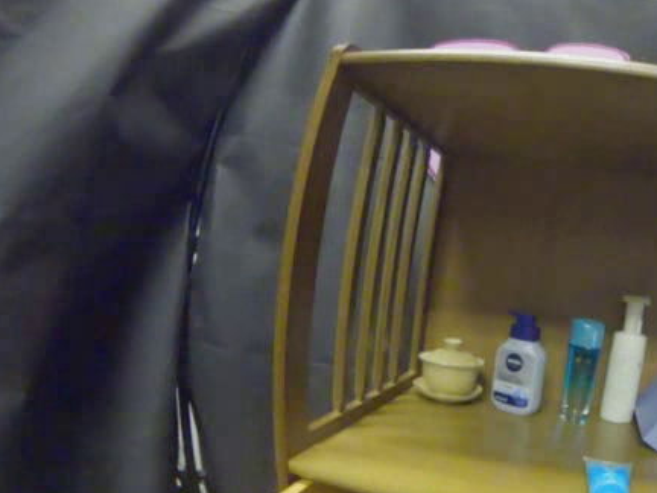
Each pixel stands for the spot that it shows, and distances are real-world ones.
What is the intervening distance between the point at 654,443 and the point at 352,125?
26.33 inches

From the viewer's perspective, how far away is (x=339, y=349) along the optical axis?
1.609 feet

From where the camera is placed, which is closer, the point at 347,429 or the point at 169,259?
the point at 347,429

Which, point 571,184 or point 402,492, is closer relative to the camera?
point 402,492

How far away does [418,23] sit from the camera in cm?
78.9

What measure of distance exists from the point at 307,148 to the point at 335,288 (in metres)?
0.404

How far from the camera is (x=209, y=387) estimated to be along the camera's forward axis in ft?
2.621

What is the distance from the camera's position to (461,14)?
757 millimetres

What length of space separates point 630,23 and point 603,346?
59.5 centimetres

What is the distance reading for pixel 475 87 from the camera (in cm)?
39.4

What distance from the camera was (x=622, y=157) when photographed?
49.6cm

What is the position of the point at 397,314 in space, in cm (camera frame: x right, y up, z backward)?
(8.7, -9.7, -62.0)

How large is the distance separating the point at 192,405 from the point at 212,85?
0.585 meters

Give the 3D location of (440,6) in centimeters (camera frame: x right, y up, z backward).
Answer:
(13.7, 48.3, -77.7)

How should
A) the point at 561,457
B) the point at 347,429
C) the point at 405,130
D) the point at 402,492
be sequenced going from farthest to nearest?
the point at 405,130
the point at 347,429
the point at 561,457
the point at 402,492

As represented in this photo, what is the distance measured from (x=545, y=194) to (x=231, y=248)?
483mm

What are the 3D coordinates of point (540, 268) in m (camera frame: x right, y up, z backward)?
(0.286, -0.032, -0.631)

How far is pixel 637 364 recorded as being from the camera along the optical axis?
1.659 ft

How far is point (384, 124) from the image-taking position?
49.8 centimetres

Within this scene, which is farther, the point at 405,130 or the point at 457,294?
the point at 457,294

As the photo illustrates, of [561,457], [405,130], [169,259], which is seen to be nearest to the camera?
[561,457]

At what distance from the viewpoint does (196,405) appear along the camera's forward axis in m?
0.807

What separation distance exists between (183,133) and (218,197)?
13.5 cm
